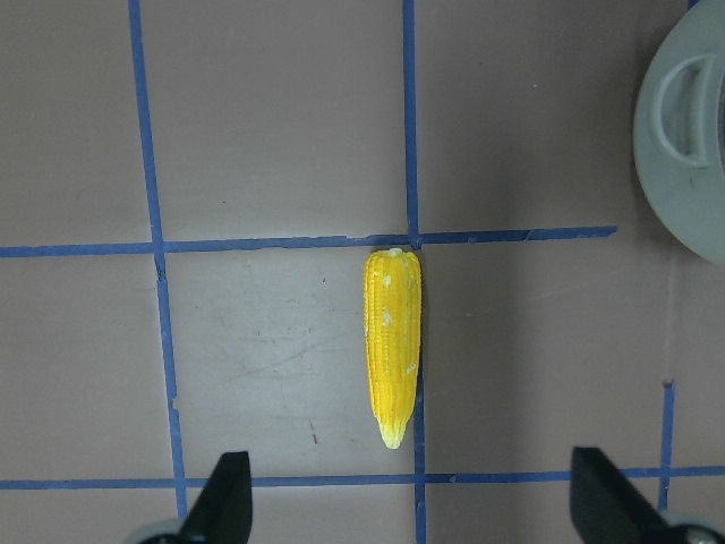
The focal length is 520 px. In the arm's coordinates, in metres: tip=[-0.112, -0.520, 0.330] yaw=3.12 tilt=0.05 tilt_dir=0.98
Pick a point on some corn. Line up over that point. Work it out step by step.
Corn: pixel (391, 278)
Spot straight below the gripper: (390, 292)
Gap right in the image ~ 0.002 m
Gap up in the image ~ 0.012 m
Image right, in the arm's axes = (cos(yaw), sin(yaw)) = (cos(3.12), sin(3.12)) = (-1.000, 0.022)
Image up, in the arm's axes = (-sin(yaw), cos(yaw)) = (-0.022, -1.000)
Move = gap right * image right + gap up * image up = 0.002 * (-1.000, 0.022) + 0.012 * (-0.022, -1.000) = (-0.002, -0.012) m
New position = tip + move = (-0.112, -0.520) + (-0.002, -0.012) = (-0.114, -0.532) m
Distance to move = sqrt((-0.002)**2 + (-0.012)**2) = 0.012 m
Lined up to begin with (within 0.02 m)? 0.012 < 0.02, so yes
